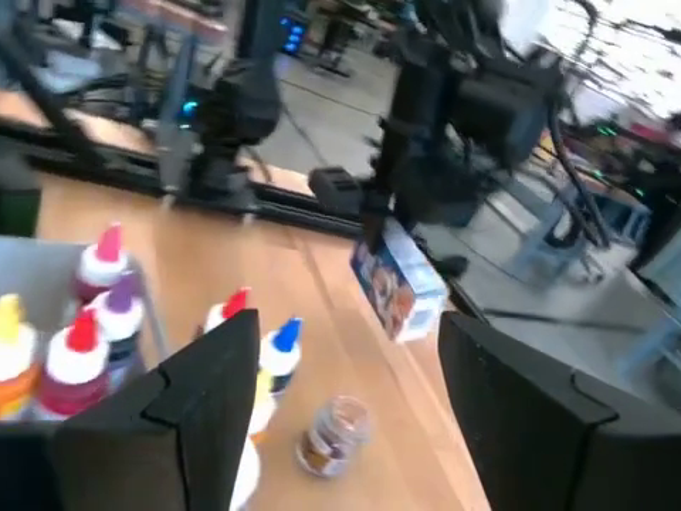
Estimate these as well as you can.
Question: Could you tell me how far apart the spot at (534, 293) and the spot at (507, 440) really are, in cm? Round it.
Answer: 345

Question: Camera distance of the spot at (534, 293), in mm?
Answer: 3270

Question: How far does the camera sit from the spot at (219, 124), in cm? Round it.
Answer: 52

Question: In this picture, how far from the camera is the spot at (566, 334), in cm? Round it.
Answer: 294

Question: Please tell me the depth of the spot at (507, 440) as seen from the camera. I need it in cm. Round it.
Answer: 8

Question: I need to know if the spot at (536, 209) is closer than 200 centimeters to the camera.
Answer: No.

